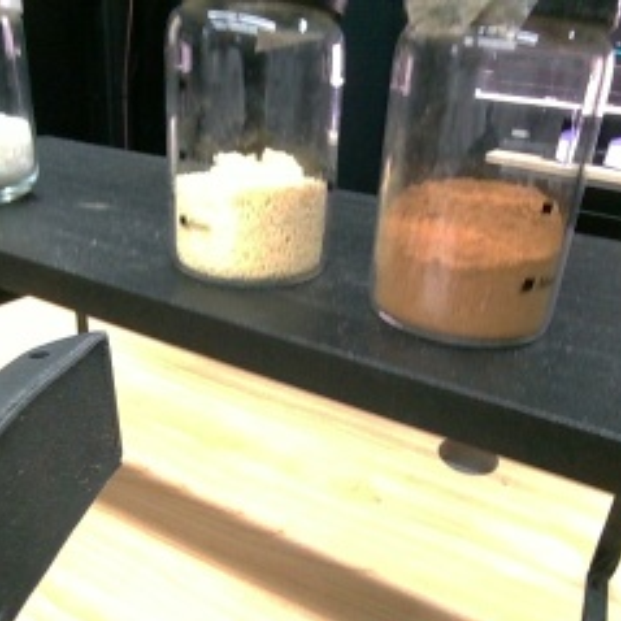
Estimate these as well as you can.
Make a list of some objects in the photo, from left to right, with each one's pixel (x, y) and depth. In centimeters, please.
glass jar: [253, 87], 16.5 cm
glass jar: [492, 128], 14.0 cm

